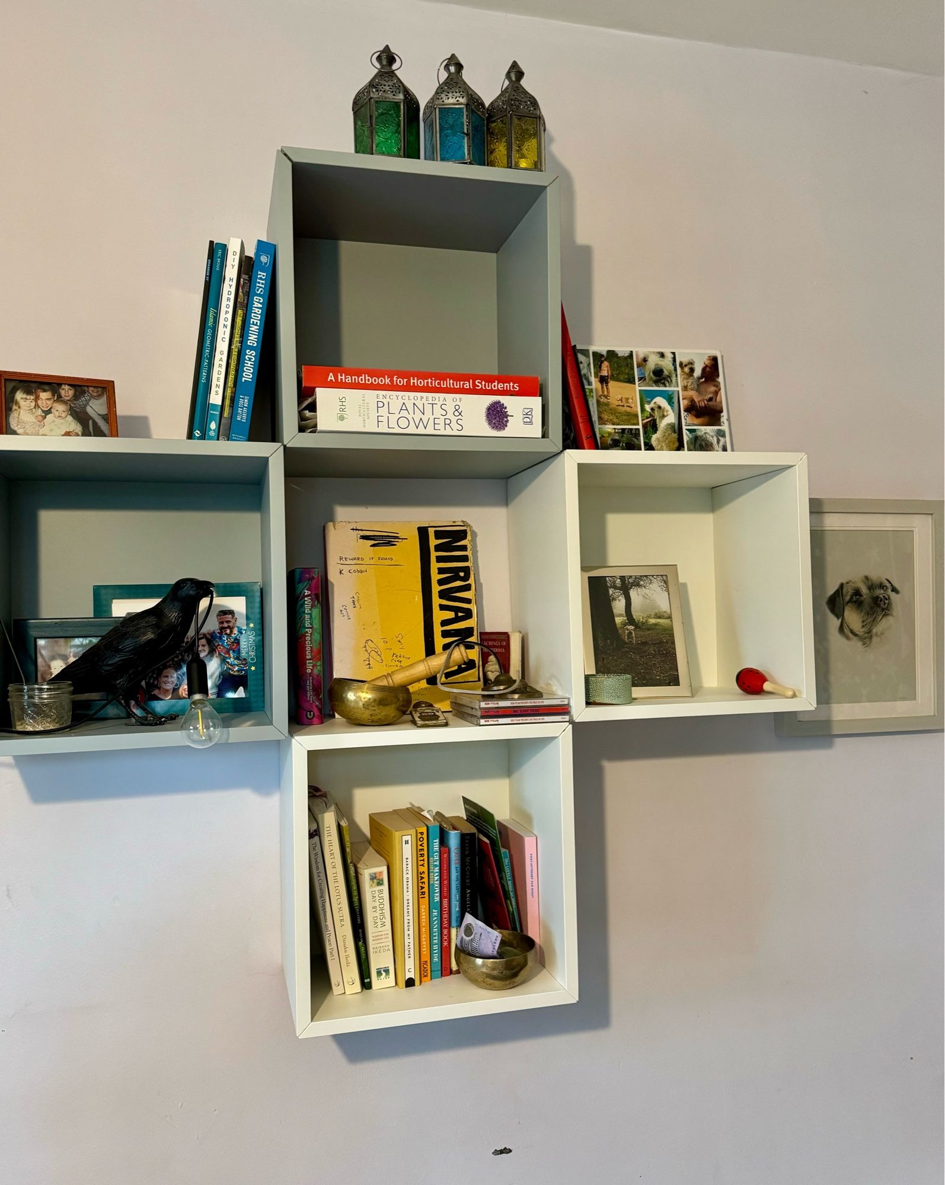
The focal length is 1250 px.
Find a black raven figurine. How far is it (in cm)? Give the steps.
Location: (136, 649)
Edges: (73, 694), (208, 580)
Apparent size = sqrt((208 - 73)^2 + (694 - 580)^2) = 177 px
Physical size: about 22.4 cm
Distance = focal length * physical size / apparent size = 1250 * 22.4 / 177 = 158.2 cm
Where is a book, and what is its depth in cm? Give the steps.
Location: (427, 413)
Edges: (315, 409), (540, 418)
Apparent size = sqrt((540 - 315)^2 + (418 - 409)^2) = 225 px
Physical size: about 29.1 cm
Distance = focal length * physical size / apparent size = 1250 * 29.1 / 225 = 161.7 cm
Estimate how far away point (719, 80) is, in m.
2.030
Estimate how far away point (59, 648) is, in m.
1.637
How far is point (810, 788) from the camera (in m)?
2.046
